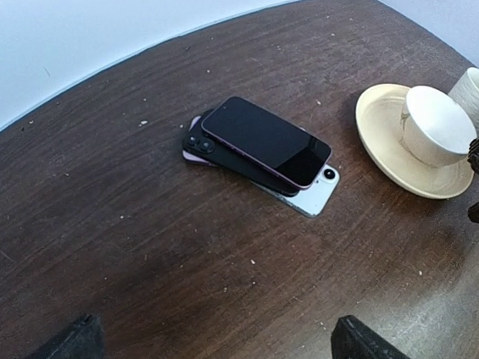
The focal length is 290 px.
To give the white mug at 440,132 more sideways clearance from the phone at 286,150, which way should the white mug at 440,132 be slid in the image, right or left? Right.
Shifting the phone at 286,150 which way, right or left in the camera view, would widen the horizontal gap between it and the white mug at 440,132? Left.
